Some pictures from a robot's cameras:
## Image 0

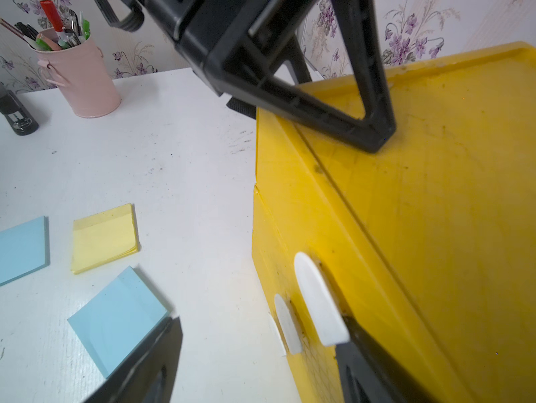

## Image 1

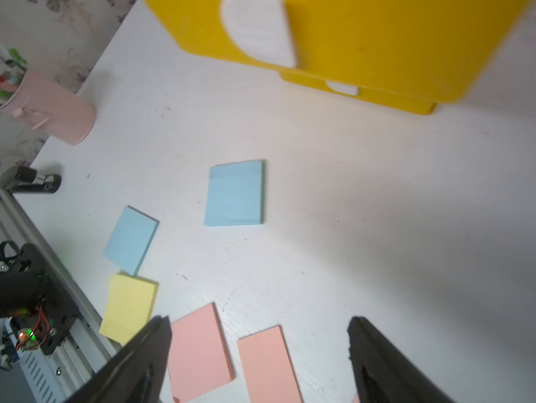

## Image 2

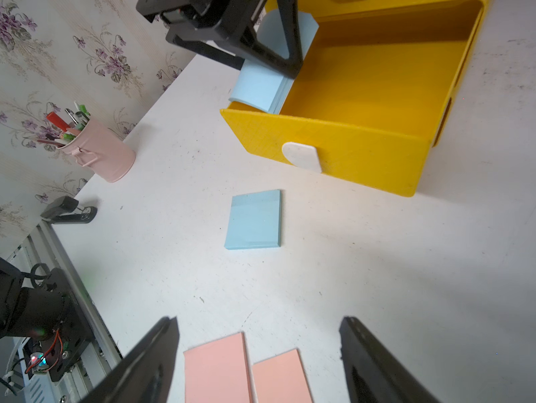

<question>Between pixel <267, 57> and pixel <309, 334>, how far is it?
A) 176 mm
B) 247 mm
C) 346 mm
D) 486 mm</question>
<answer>B</answer>
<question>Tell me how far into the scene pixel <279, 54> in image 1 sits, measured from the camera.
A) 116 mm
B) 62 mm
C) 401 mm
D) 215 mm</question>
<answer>A</answer>
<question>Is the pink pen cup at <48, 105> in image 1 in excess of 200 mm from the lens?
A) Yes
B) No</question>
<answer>A</answer>
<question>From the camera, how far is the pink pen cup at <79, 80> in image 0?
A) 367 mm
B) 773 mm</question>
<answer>A</answer>
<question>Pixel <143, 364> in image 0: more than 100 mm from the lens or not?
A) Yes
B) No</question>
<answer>B</answer>
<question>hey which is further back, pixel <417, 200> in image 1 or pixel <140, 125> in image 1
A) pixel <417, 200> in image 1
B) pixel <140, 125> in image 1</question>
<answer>B</answer>
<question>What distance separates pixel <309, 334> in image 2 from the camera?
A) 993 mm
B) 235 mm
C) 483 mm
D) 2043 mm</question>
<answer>B</answer>
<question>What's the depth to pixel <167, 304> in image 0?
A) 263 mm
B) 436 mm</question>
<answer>A</answer>
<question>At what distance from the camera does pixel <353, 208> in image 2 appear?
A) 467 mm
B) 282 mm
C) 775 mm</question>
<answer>B</answer>
